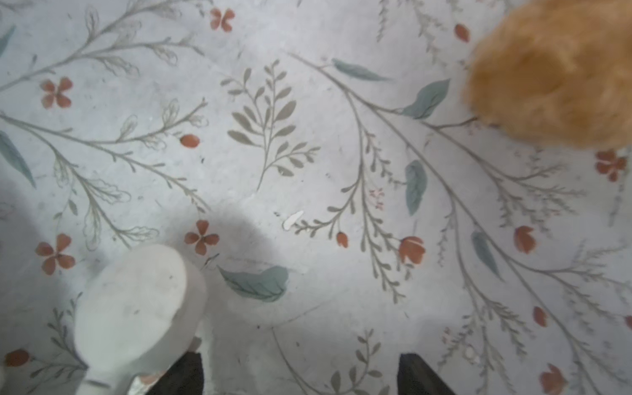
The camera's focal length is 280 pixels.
Q: What's the distance between the surface at <172, 211> and the surface at <240, 307>, in m?
A: About 0.046 metres
Q: Need depth of the surface at <30, 60> from the camera. Use m.
A: About 0.116 metres
Q: Work out how far the surface at <240, 307> is from the camera's viewpoint. Use m.
A: About 0.111 metres
Q: Estimate the distance from the camera to the surface at <172, 211>. Use m.
A: About 0.114 metres
Q: When you look at this photo, can you tell me which of the two, the surface at <47, 358> or the surface at <575, 316>, is positioned farther away from the camera that took it?
A: The surface at <575, 316>
Q: Estimate the camera's range to the surface at <254, 275>. Use m.
A: About 0.114 metres
